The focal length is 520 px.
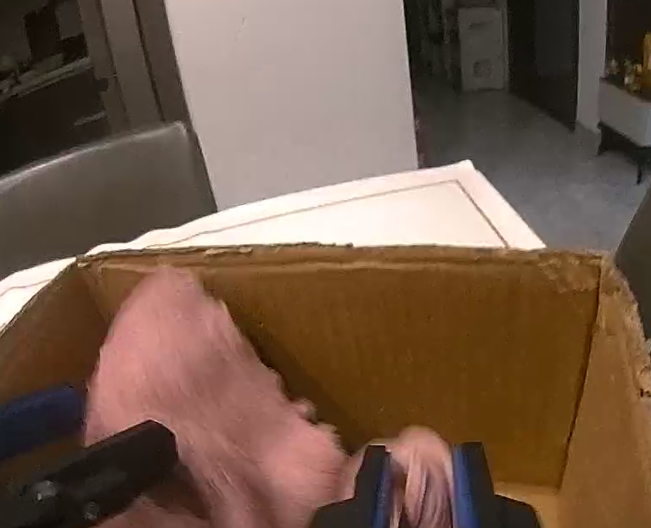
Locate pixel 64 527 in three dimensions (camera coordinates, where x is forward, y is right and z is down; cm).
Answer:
(8.7, -5.6, 5.0)

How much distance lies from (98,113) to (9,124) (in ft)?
2.24

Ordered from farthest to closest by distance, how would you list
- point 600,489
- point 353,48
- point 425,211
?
point 353,48, point 425,211, point 600,489

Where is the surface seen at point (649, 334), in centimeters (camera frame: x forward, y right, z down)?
(36.8, 26.4, 5.4)

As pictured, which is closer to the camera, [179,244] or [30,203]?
[179,244]

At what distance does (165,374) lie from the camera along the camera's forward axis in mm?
165

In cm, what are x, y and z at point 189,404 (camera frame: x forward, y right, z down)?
(16.2, -4.5, 4.4)

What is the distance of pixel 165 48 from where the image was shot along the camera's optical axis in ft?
4.03

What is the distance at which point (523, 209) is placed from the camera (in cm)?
194.0

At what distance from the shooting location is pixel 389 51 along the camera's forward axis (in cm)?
128.3

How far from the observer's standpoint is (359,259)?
185 millimetres

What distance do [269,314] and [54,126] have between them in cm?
352.4

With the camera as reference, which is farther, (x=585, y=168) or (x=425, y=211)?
(x=585, y=168)

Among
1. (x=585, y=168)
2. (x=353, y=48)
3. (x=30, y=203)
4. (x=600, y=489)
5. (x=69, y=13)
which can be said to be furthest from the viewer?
(x=69, y=13)

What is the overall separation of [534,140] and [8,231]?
2.50m

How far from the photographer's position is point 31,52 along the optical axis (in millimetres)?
3128

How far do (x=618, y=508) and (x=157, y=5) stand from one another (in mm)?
1377

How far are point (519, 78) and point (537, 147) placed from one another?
0.95 metres

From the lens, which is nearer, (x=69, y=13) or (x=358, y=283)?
(x=358, y=283)

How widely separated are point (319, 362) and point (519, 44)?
11.020 ft

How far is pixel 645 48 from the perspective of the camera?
5.981ft

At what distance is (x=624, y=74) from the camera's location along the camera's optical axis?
1.95 m

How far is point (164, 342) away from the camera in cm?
17.2
